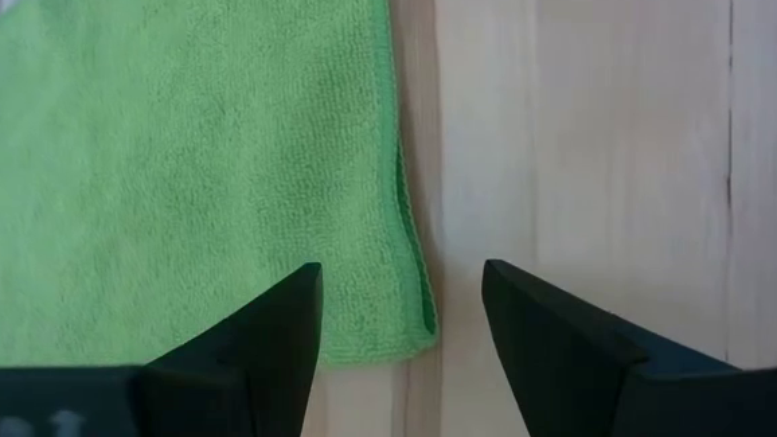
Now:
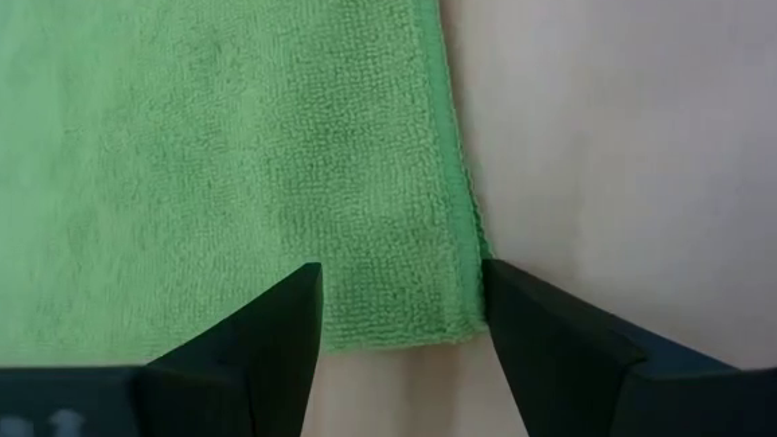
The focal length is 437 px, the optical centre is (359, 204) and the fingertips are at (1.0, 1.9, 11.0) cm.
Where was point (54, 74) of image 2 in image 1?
[85, 125]
